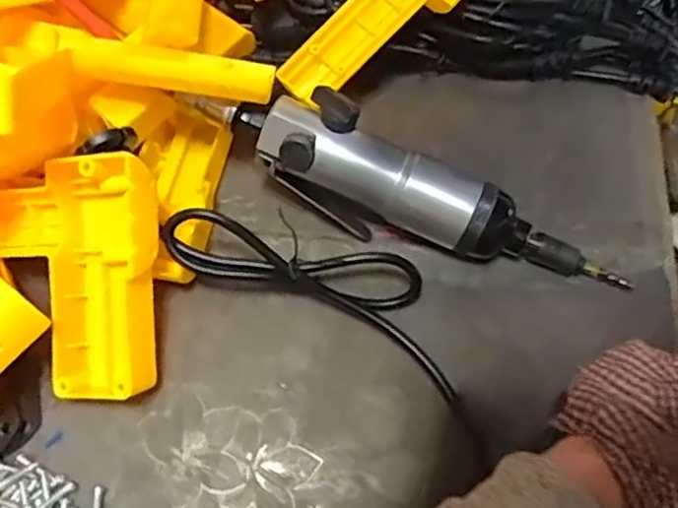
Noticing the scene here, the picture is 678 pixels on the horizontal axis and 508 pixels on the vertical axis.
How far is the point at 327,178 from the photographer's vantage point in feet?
1.192

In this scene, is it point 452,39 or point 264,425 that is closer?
point 264,425

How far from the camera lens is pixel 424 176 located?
361mm

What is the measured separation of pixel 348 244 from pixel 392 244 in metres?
0.025

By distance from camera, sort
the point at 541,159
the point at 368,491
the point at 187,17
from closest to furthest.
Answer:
the point at 368,491 → the point at 187,17 → the point at 541,159

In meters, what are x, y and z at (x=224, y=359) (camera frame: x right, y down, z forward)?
(-0.060, 0.055, 0.357)

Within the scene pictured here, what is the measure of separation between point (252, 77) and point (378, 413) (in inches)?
7.26

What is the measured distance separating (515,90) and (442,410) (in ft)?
0.703

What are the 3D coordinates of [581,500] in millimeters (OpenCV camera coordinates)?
(89, 91, 251)

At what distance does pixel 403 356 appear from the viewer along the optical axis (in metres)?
0.356

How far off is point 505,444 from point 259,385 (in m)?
0.127

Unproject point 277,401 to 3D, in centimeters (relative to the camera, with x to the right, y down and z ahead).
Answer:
(-3.1, 7.5, 34.9)

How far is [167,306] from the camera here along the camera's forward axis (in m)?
0.369

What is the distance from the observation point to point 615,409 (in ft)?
0.895

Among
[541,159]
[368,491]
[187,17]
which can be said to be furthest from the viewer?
[541,159]

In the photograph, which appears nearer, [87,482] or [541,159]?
[87,482]

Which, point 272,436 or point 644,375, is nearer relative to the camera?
point 644,375

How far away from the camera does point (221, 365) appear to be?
35.6 cm

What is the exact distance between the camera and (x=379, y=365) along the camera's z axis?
35.5 cm

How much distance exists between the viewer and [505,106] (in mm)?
436

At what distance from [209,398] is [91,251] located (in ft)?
0.313

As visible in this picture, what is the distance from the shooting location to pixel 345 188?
1.196 feet
